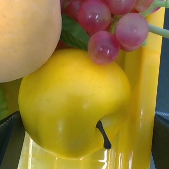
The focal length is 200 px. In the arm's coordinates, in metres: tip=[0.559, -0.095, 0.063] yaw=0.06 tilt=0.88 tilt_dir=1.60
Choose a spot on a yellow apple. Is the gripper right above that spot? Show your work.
Yellow apple: at (73, 103)
Where the gripper would land: (86, 117)
Gap right in the picture ≈ -0.008 m
Gap up in the picture ≈ 0.013 m
Picture right, in the arm's axes = (cos(yaw), sin(yaw)) = (cos(0.06), sin(0.06)) = (0.998, 0.060)
Picture up, in the arm's axes = (-sin(yaw), cos(yaw)) = (-0.060, 0.998)
Move = gap right × picture right + gap up × picture up = -0.008 × (0.998, 0.060) + 0.013 × (-0.060, 0.998) = (-0.009, 0.012) m
New position = tip + move = (0.559, -0.095) + (-0.009, 0.012) = (0.550, -0.083) m
Length of the move = √((-0.009)² + 0.012²) = 0.015 m
Lined up (within 0.02 m)? 0.015 < 0.02, so yes
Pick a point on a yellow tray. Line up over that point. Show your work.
Yellow tray: at (141, 96)
Where the gripper would land: (86, 117)
Gap right in the picture ≈ 0.035 m
Gap up in the picture ≈ 0.015 m
Picture right, in the arm's axes = (cos(yaw), sin(yaw)) = (cos(0.06), sin(0.06)) = (0.998, 0.060)
Picture up, in the arm's axes = (-sin(yaw), cos(yaw)) = (-0.060, 0.998)
Move = gap right × picture right + gap up × picture up = 0.035 × (0.998, 0.060) + 0.015 × (-0.060, 0.998) = (0.034, 0.017) m
New position = tip + move = (0.559, -0.095) + (0.034, 0.017) = (0.593, -0.078) m
Length of the move = √(0.034² + 0.017²) = 0.038 m
Lined up before the move (within 0.02 m)? 0.038 ≥ 0.02, so no
